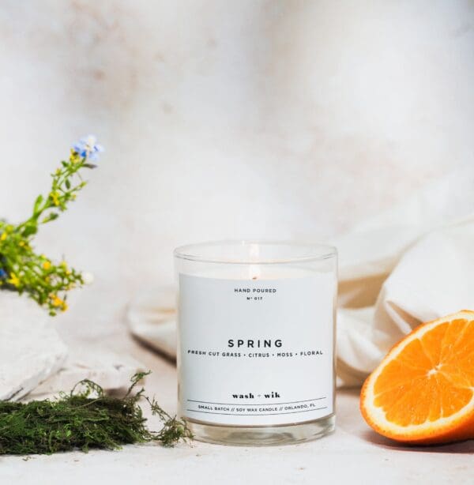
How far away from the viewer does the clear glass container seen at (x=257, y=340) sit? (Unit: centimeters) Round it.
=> 67 cm.
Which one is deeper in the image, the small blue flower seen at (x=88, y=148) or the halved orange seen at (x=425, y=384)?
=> The small blue flower.
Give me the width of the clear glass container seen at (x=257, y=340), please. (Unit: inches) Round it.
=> 3 in.
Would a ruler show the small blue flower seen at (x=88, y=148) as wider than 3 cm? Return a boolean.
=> False
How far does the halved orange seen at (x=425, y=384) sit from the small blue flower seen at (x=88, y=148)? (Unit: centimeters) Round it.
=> 25 cm.
